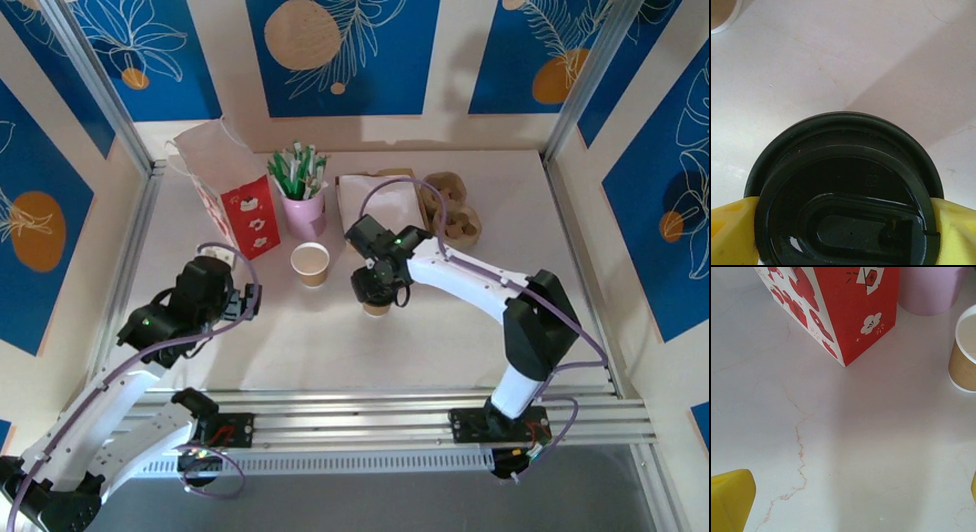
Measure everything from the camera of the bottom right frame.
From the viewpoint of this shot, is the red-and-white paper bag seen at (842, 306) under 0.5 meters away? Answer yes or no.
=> yes
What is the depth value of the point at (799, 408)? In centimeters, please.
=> 32.8
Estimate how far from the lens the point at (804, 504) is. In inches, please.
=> 11.0
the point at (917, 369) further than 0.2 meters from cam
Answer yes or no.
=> yes
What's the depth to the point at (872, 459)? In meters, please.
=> 0.282
